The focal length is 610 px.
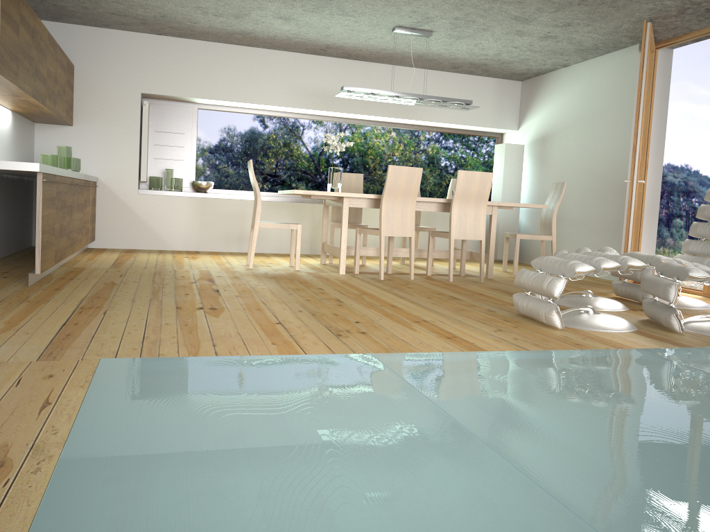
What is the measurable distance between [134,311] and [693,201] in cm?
1981

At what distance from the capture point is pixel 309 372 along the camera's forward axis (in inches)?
92.8

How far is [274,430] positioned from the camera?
5.71 feet

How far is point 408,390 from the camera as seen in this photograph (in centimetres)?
220

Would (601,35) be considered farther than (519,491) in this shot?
Yes

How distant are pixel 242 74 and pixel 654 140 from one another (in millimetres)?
4635

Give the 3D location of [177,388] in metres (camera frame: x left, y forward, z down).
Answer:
(0.60, 2.07, 0.48)

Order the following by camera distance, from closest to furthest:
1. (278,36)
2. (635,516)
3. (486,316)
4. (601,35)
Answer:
(635,516) < (486,316) < (601,35) < (278,36)

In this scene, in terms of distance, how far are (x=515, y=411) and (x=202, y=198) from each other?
230 inches

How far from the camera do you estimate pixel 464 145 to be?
8.65m

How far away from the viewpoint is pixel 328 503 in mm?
1337

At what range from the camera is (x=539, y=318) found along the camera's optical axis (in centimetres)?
364

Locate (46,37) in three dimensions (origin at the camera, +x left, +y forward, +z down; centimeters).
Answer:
(263, 525, -179)

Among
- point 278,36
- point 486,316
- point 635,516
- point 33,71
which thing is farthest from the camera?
point 278,36

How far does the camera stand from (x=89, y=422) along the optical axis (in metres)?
1.72

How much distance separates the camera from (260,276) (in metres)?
5.25

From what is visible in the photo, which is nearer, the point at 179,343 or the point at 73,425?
the point at 73,425

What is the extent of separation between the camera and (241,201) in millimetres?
7398

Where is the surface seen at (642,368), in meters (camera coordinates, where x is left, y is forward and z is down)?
(-1.27, 2.71, 0.53)

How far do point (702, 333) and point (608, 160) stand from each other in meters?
3.41

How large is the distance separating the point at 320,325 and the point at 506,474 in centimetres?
182

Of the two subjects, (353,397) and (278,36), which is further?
(278,36)

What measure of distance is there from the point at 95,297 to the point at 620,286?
3.96 m
